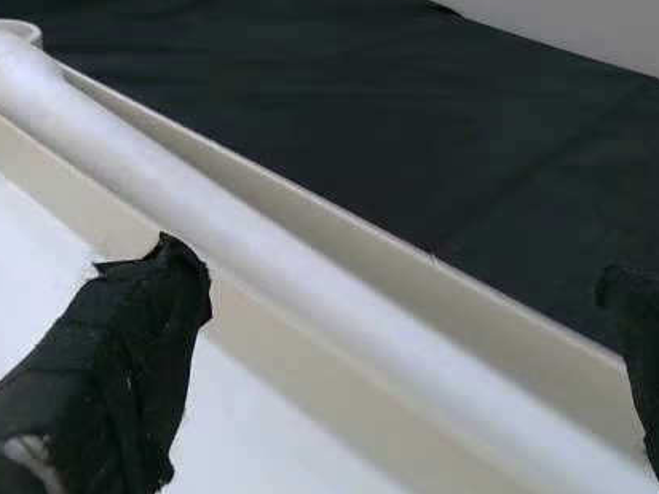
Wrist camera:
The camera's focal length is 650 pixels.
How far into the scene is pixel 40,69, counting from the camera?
31.3 cm.
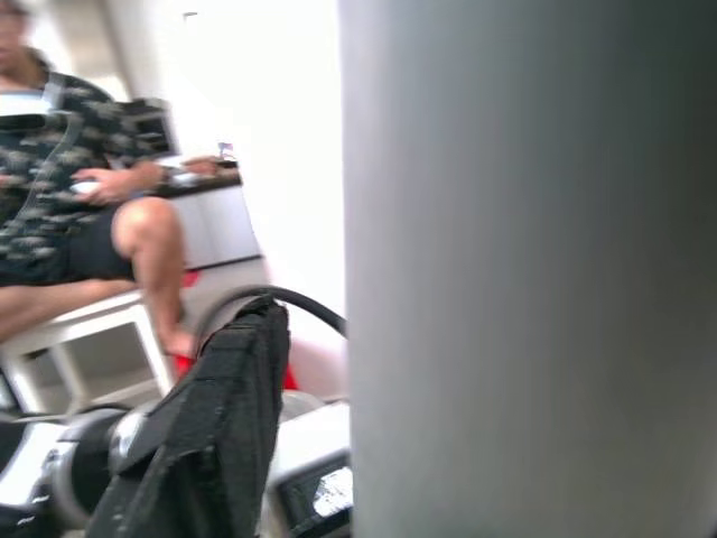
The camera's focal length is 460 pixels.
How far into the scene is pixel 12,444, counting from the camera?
26.2 cm.
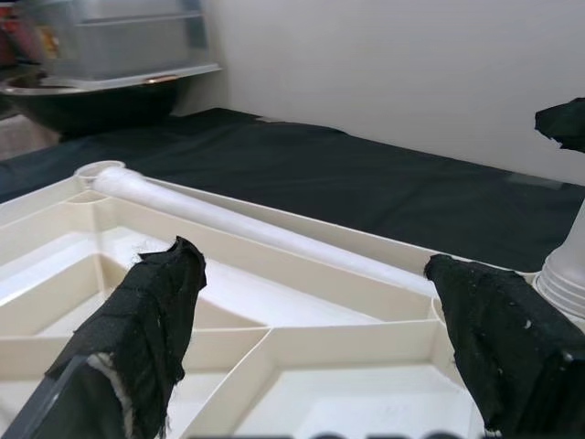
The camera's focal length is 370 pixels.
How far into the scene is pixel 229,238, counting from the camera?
29.2 cm.
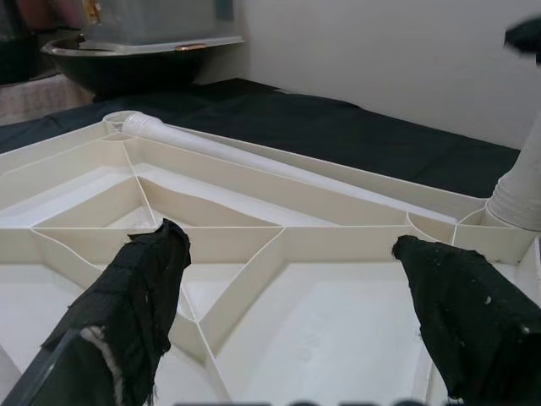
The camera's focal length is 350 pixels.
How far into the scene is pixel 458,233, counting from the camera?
24.3 cm.
